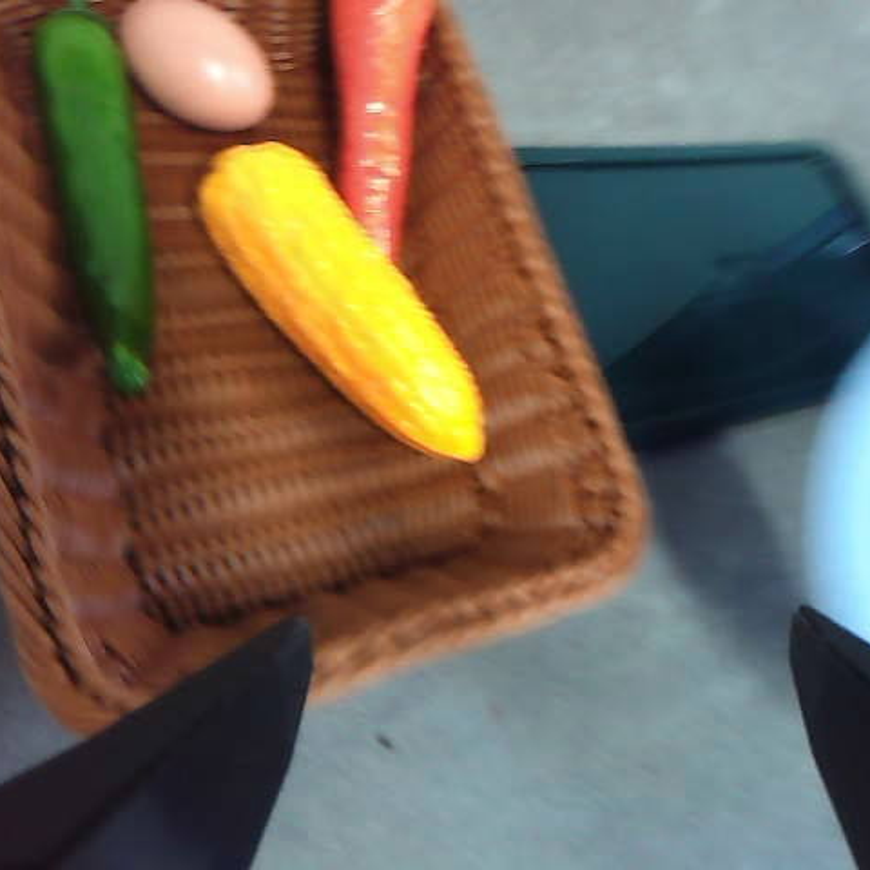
In image pixel coordinates, with x growing rightward, does the yellow-orange corn have a larger x value than the green cucumber? -> Yes.
If a vertical crop line were drawn between the green cucumber and the yellow-orange corn, which side, right or left, should you keep to retain the green cucumber? -> Left.
Cropping away the upper part of the picture bit by bit, which of the yellow-orange corn or the carrot is the last to remain? -> The yellow-orange corn.
